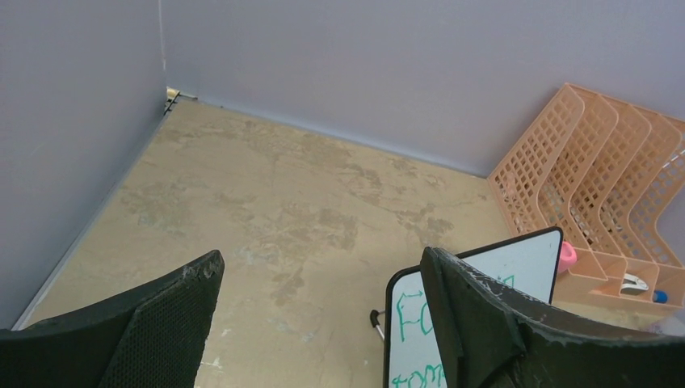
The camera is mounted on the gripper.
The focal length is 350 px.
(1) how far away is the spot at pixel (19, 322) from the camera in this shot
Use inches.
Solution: ~15.7 in.
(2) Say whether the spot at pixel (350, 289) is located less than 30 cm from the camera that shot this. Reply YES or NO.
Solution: NO.
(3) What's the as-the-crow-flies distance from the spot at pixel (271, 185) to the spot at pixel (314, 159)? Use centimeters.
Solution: ~12.3 cm.
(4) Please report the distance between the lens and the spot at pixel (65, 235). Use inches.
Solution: ~18.4 in.
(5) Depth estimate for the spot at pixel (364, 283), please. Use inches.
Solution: ~22.0 in.
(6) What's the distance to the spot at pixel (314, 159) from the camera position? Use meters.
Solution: ~0.723 m.
